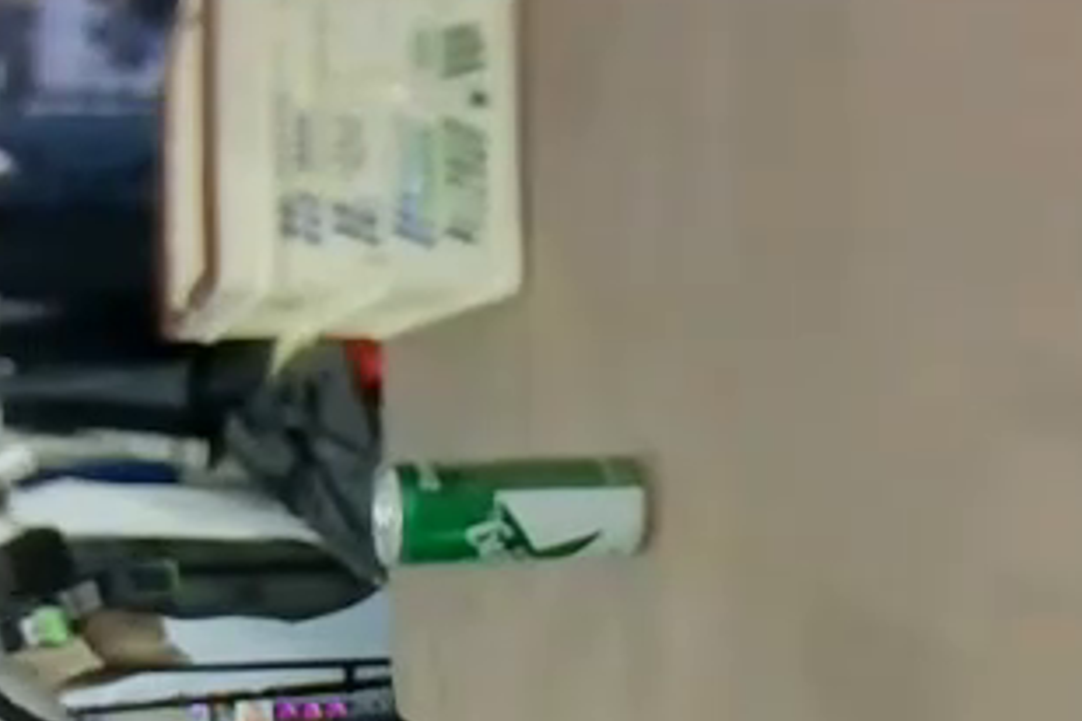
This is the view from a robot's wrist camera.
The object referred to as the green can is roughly 5.5in long.
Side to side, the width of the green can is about 1.9in.
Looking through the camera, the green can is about 24.7in away.
